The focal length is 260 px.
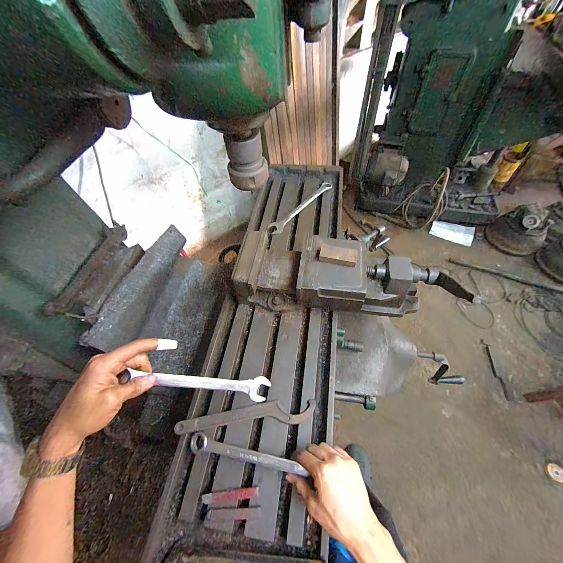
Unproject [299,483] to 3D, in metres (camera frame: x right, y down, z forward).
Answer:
(0.025, 0.292, 0.378)

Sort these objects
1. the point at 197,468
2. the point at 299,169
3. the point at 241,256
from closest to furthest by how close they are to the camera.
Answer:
the point at 197,468, the point at 241,256, the point at 299,169

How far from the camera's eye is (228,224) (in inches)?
75.14

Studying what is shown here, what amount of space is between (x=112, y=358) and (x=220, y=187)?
1.588 metres

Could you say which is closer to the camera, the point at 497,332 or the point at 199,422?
the point at 199,422

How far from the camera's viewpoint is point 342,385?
65.2 centimetres

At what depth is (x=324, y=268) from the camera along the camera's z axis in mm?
523

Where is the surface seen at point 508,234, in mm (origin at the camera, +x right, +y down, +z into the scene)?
(1535, -318, 1763)

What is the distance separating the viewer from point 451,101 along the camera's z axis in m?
1.501

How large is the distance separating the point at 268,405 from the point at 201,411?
0.126 metres

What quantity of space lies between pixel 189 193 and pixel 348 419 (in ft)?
5.150

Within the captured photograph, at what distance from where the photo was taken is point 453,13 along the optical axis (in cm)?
124.7

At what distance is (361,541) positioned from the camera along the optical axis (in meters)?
0.312

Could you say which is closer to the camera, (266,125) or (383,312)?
(383,312)

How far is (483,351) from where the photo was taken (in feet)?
4.617

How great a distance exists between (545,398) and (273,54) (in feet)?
5.754

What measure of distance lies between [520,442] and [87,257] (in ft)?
6.034

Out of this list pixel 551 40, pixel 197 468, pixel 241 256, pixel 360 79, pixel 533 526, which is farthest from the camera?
pixel 360 79

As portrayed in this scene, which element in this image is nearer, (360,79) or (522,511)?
(522,511)

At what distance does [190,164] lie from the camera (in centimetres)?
152.3

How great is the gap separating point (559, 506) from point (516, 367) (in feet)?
1.855

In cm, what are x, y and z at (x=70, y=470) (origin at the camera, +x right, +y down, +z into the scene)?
(-23.8, 21.4, 29.5)

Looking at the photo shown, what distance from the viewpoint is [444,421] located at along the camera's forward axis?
125.9 cm
